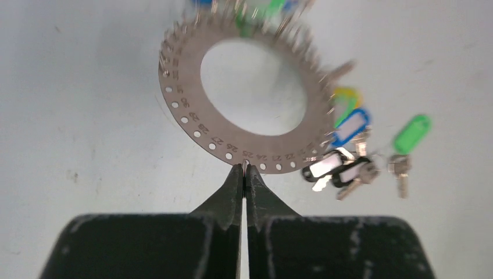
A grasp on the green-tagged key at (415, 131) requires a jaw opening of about 0.9 inches.
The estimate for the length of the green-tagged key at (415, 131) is 2.0 inches.
